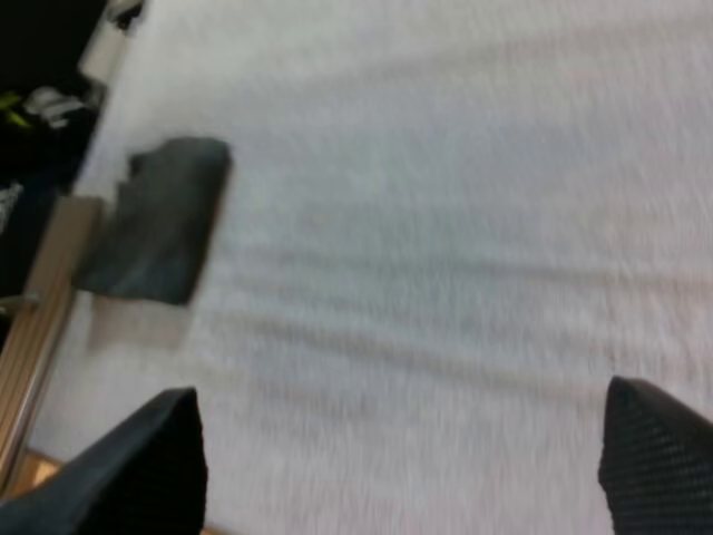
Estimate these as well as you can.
Camera-to-folded towel at column 157, row 219 range?
1) 14.8 inches
2) 24.8 inches
=> 2
Which one is farther, camera-wise: the spot at column 274, row 494 or the spot at column 133, row 244?
1) the spot at column 133, row 244
2) the spot at column 274, row 494
=> 1
Looking at this photo, is the spot at column 348, row 337 or the spot at column 613, row 371 farther from where the picture was taken?
1) the spot at column 348, row 337
2) the spot at column 613, row 371
=> 1
Let me know the depth of the spot at column 104, row 254.
1) 9.9 inches
2) 6.1 inches
3) 26.2 inches
4) 16.1 inches
=> 3
